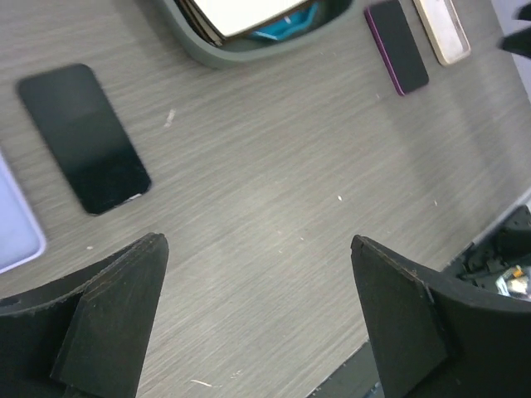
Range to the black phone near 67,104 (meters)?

About 0.317 meters.

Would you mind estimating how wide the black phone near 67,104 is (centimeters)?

About 7.0 centimeters.

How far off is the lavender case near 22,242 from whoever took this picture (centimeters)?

About 29.6 centimeters.

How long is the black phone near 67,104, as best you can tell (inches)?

About 5.7 inches.

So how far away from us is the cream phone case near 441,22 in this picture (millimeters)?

About 558 millimeters.

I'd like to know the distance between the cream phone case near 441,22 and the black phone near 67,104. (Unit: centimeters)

About 59.4 centimeters.

